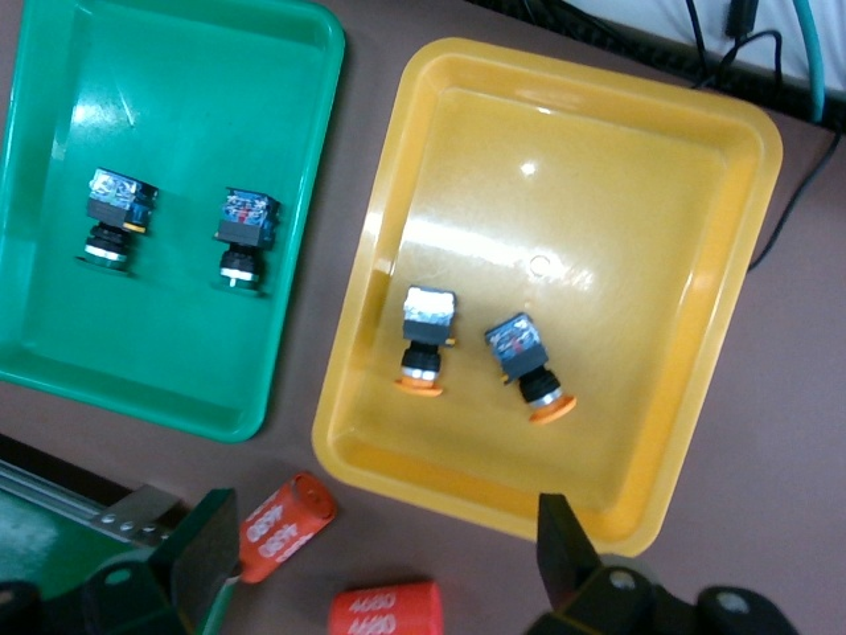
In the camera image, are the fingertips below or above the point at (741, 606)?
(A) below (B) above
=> B
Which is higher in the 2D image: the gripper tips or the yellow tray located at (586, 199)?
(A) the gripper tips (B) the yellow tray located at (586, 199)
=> B
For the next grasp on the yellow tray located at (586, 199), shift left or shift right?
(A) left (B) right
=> B
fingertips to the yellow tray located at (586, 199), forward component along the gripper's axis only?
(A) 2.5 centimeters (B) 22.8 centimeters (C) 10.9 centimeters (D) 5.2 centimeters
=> B
